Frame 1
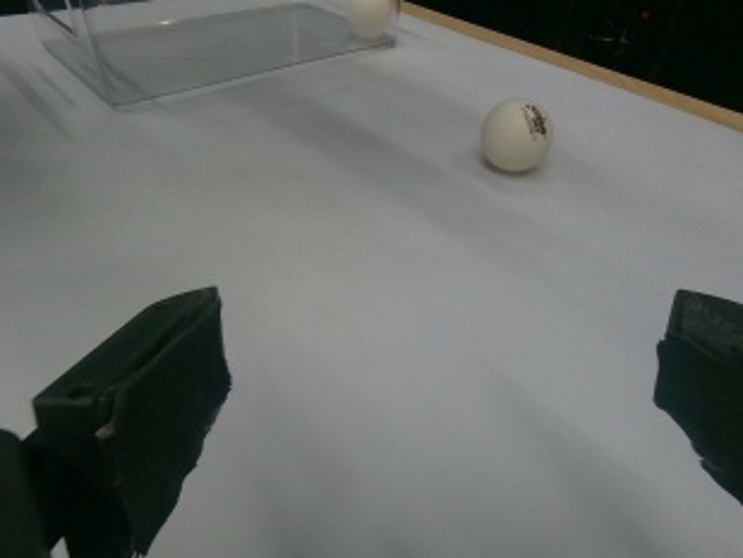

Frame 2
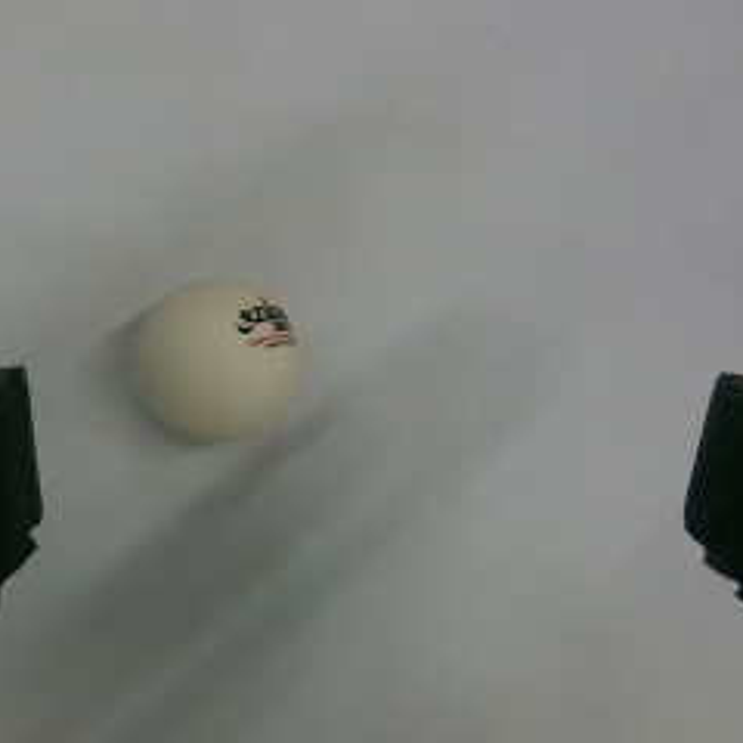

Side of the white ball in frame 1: right.
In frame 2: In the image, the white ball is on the left.
